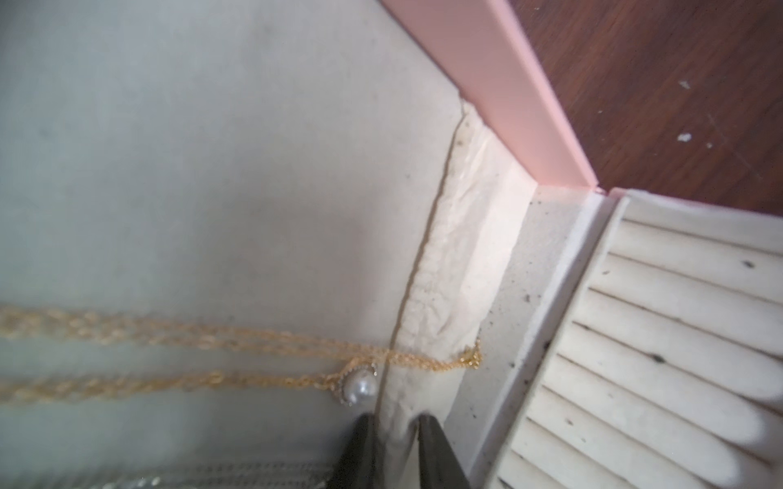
Tell me whether the pale bead located at (x=360, y=384) is above or below the gripper axis in the wrist view, and how far. [inches] Leave out the unit. Use signs: + is down.
Answer: -0.7
Lateral shift needed to align the end effector with the pale bead located at (x=360, y=384) (inches)? Leave out the unit. Use signs: + is right.
Answer: -0.4
